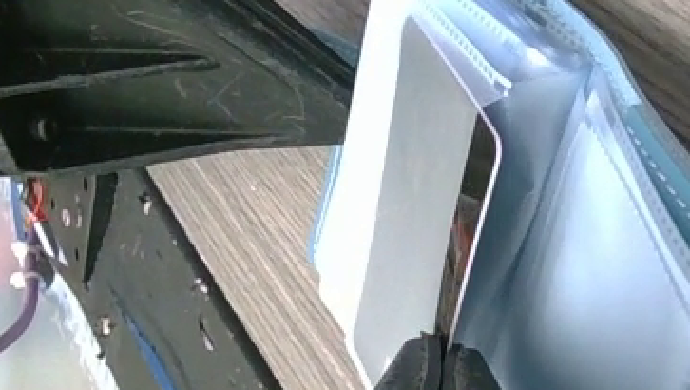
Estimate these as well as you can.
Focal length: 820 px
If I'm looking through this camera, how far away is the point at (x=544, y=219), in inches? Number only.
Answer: 5
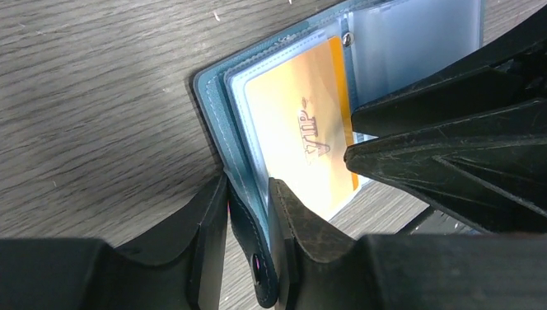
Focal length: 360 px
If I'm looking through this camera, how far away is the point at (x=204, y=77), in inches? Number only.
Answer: 5
